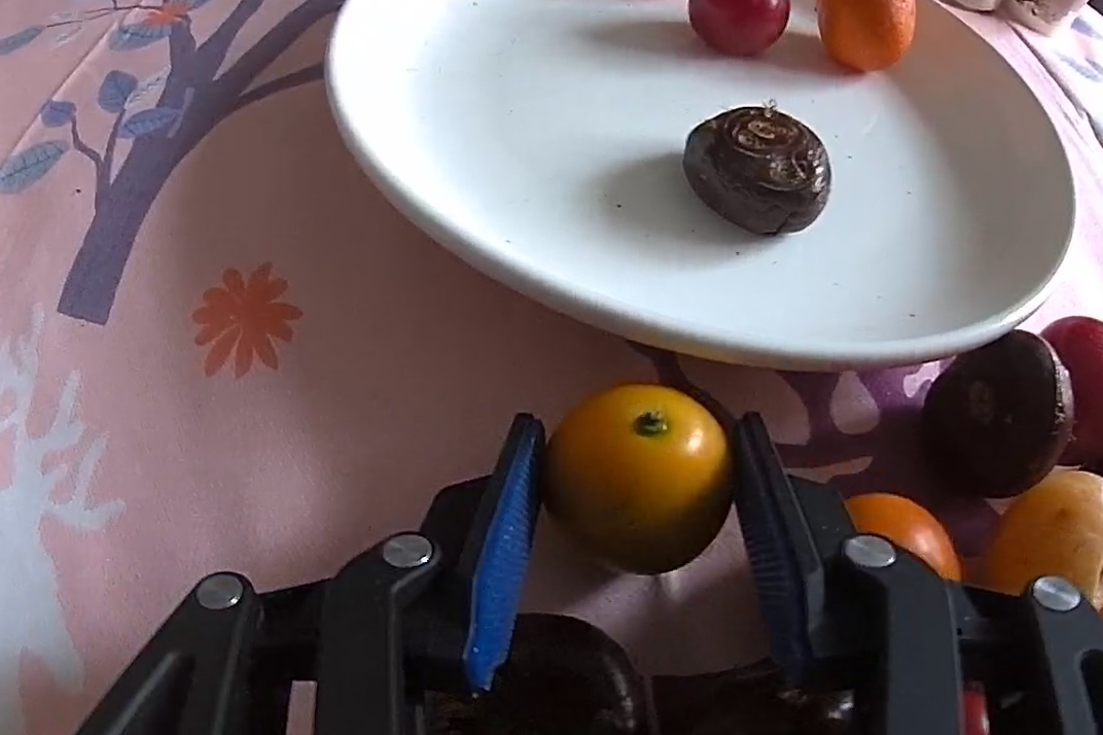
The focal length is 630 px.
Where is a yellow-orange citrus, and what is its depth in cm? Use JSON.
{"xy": [640, 476], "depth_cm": 10.1}
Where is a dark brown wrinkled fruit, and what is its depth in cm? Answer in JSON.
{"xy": [758, 172], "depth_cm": 16.1}
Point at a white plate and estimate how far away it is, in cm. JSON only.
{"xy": [491, 95], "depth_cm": 19.8}
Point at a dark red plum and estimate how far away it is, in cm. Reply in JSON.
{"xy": [740, 4], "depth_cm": 21.3}
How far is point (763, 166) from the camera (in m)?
0.161
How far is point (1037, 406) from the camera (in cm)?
12.1
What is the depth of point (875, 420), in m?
0.152
